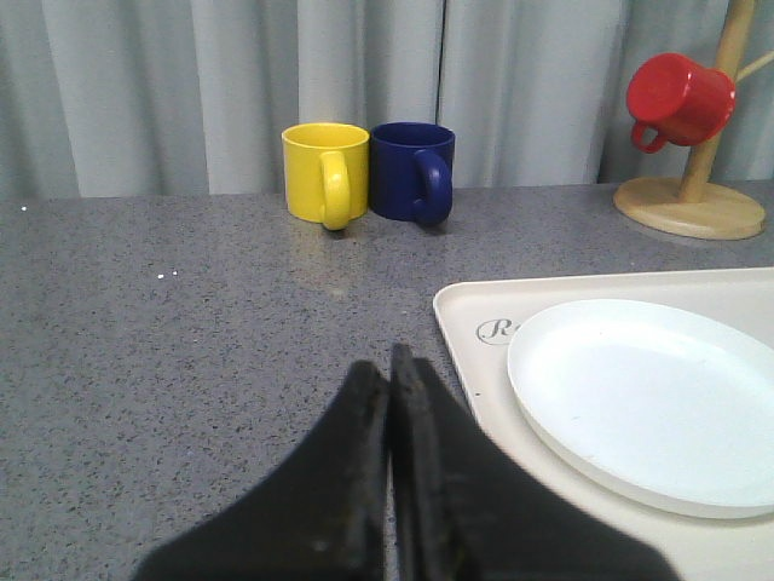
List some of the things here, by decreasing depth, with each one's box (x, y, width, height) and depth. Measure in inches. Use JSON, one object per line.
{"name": "wooden mug holder", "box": [613, 0, 159, 240], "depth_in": 25.1}
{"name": "dark blue mug", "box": [369, 122, 86, 103], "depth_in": 22.8}
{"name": "yellow mug", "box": [282, 122, 87, 108], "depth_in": 22.2}
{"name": "red mug", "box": [626, 53, 109, 100], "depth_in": 20.7}
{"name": "beige tray", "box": [433, 268, 341, 313], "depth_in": 17.8}
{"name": "white plate", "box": [508, 299, 266, 219], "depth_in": 14.5}

